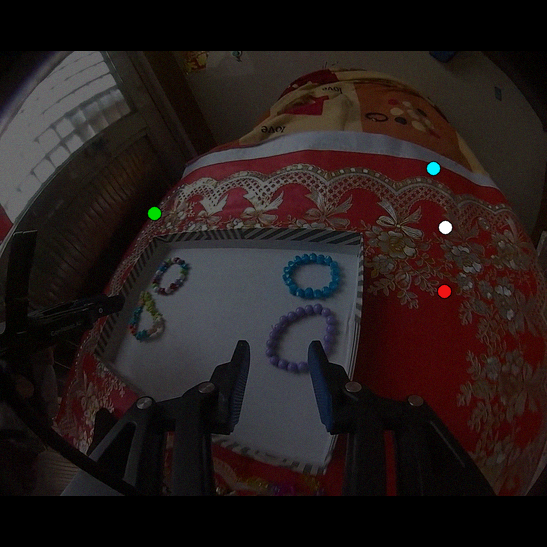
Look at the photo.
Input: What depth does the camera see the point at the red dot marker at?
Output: 7.1 inches
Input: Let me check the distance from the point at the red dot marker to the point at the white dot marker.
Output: 4.3 inches
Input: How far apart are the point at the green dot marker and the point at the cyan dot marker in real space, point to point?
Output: 23.8 inches
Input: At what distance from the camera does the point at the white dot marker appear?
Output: 8.5 inches
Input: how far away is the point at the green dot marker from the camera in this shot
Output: 17.4 inches
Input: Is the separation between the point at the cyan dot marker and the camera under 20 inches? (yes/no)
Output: yes
